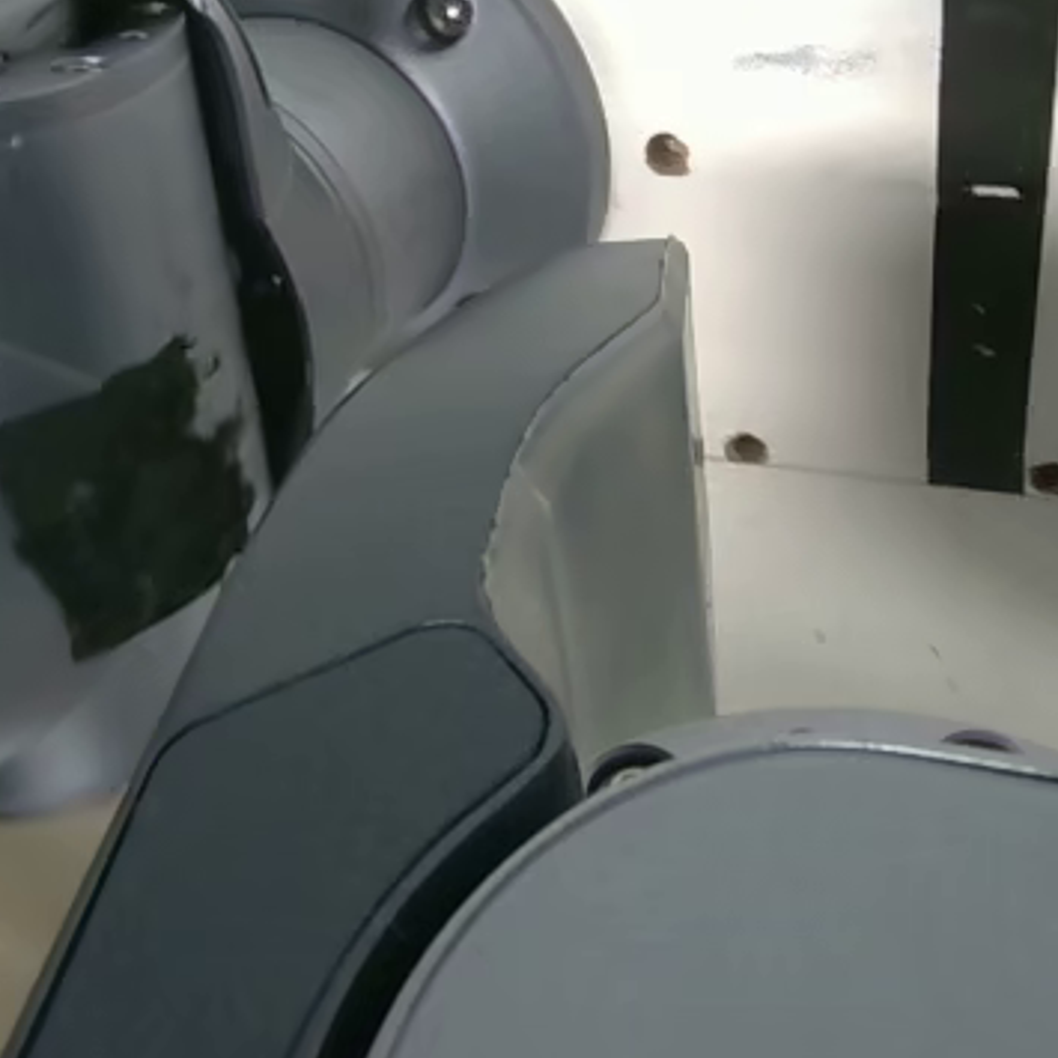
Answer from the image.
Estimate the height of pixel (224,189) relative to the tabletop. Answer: 0.087 m
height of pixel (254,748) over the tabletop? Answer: 0.169 m
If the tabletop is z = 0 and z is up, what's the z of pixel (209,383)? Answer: 0.101 m
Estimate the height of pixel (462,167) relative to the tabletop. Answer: 0.023 m
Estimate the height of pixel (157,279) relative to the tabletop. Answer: 0.105 m
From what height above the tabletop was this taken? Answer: 0.207 m
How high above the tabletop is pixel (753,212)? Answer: 0.000 m
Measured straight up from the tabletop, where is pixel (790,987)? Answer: 0.178 m
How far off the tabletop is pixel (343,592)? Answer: 0.157 m
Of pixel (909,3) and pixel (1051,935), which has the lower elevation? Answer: pixel (909,3)
